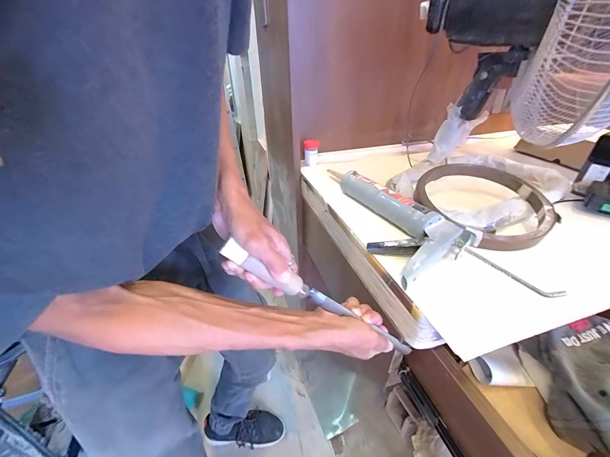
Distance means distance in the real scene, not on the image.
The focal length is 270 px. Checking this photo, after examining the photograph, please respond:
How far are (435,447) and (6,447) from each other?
83.5 cm

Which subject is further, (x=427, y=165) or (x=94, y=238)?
(x=427, y=165)

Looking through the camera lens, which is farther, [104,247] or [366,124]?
[366,124]

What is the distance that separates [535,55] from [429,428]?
868 millimetres

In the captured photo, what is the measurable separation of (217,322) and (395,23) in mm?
839

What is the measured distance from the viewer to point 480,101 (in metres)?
0.537

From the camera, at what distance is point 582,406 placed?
0.329 metres

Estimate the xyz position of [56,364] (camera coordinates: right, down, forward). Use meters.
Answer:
(-0.291, 0.159, 0.312)

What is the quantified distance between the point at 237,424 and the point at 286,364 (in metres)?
0.292

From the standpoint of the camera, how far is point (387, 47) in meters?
0.740

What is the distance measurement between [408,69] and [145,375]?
89.9cm

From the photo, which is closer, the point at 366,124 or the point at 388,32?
the point at 388,32

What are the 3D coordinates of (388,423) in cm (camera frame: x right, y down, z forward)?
(28.5, 66.4, 90.5)

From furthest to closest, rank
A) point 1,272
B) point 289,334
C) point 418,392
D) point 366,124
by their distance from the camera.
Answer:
point 366,124 > point 418,392 > point 289,334 > point 1,272

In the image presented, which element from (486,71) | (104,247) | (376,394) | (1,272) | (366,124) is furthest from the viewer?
(376,394)

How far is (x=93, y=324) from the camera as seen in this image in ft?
0.788

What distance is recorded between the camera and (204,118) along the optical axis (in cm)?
22.6

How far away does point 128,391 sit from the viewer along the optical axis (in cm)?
35.5

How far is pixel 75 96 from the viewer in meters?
0.138

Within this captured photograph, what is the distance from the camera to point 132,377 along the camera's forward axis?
0.357 metres

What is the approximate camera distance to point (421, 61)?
28.31 inches

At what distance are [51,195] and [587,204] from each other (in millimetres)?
797

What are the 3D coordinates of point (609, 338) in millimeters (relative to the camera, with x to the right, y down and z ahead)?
(445, 160, 389)
